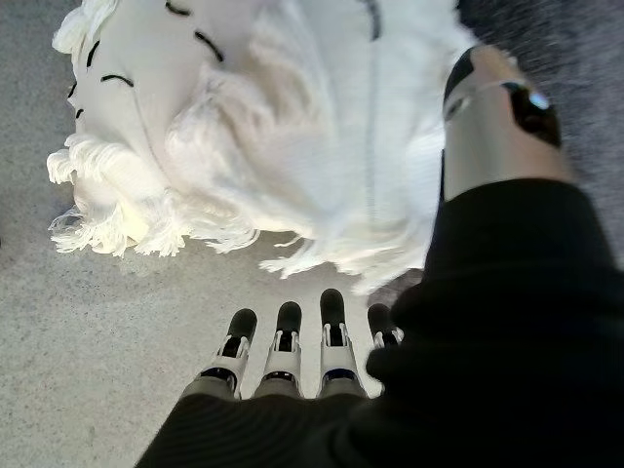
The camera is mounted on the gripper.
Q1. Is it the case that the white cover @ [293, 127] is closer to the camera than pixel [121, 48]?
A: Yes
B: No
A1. A

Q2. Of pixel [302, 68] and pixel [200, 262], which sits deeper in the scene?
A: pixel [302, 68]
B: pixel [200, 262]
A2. B

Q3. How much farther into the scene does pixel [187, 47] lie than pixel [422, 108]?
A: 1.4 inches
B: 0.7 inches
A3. A

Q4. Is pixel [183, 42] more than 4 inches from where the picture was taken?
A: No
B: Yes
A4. B

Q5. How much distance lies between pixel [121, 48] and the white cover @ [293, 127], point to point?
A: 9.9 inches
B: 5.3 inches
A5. B

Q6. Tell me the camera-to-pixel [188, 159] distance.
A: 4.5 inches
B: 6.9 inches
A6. B

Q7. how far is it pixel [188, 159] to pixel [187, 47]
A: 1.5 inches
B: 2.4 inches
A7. B

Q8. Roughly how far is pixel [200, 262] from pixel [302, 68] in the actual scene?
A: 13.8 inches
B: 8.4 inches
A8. B

